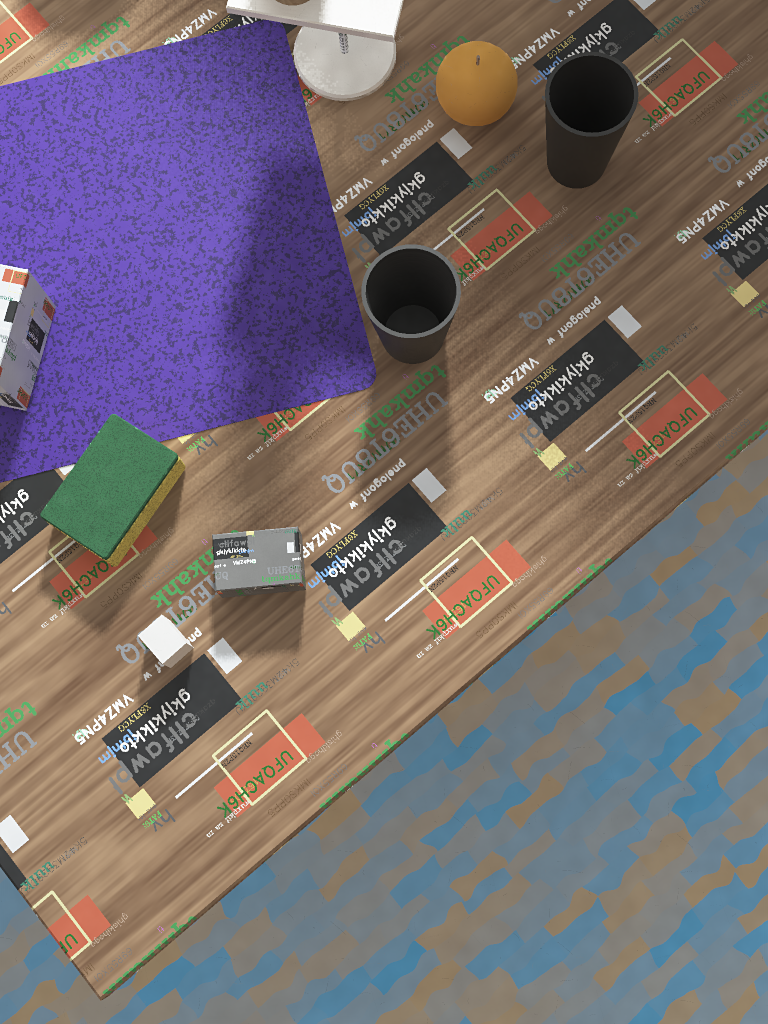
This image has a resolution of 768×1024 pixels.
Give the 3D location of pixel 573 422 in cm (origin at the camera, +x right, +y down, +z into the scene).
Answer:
(14.1, -6.7, 100.8)

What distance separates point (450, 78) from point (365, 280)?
0.620 ft

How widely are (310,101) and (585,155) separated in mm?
233

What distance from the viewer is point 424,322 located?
1.02 meters

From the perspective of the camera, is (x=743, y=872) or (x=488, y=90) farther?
(x=743, y=872)

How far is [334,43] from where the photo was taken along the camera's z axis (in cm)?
107.2

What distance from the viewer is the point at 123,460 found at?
0.98m

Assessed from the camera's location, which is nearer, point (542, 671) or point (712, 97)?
point (712, 97)

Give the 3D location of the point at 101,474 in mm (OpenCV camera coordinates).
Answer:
(-204, -27, 975)

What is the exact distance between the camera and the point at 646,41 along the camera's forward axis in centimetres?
107.2

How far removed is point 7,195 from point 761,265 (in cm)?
58.7

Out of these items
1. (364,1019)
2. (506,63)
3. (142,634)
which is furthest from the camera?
(364,1019)

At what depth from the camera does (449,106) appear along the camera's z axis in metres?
1.03

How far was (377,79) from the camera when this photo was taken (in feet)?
3.49

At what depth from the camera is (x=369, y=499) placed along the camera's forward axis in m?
1.00

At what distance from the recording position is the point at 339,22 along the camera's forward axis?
36.00 inches

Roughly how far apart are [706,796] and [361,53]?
934mm
